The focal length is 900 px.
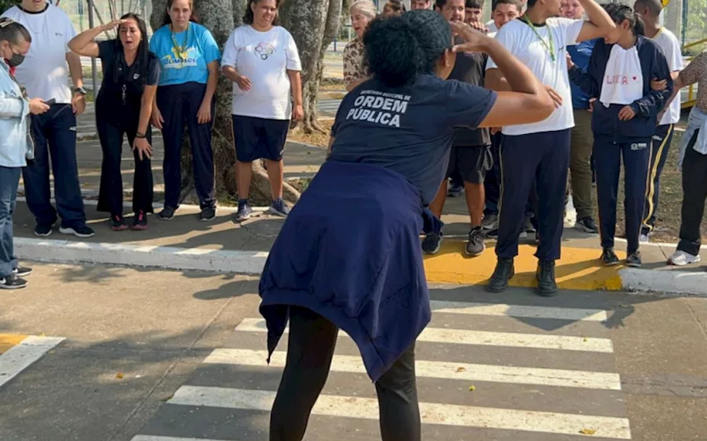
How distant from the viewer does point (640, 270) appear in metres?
6.32

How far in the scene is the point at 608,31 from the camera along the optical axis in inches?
226

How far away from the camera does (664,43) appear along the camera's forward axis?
7.26 meters

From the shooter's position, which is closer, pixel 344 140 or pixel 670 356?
pixel 344 140

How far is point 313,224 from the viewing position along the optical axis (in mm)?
2959

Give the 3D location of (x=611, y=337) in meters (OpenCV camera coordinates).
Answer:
(1.54, 0.70, 5.35)

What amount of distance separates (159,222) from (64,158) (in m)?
0.99

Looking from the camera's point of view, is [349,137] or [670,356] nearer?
[349,137]

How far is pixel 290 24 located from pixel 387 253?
243 inches

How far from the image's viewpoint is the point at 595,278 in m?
6.33

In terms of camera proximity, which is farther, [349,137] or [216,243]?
[216,243]

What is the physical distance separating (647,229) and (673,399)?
123 inches

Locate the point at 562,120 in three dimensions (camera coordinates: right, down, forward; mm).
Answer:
(1345, -643, 5719)

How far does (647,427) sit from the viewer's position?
4167 mm

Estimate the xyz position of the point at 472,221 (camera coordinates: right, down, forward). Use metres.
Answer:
(0.93, 0.01, 6.97)

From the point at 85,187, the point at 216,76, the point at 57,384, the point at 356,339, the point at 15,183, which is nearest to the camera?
the point at 356,339

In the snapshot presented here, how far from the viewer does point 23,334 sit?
17.8 ft

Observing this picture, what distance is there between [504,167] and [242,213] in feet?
8.56

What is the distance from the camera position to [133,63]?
712 centimetres

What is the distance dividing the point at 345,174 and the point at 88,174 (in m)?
8.52

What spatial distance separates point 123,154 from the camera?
13117 millimetres

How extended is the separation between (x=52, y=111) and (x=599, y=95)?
13.5 ft

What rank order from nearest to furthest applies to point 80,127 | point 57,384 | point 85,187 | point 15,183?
point 57,384, point 15,183, point 85,187, point 80,127
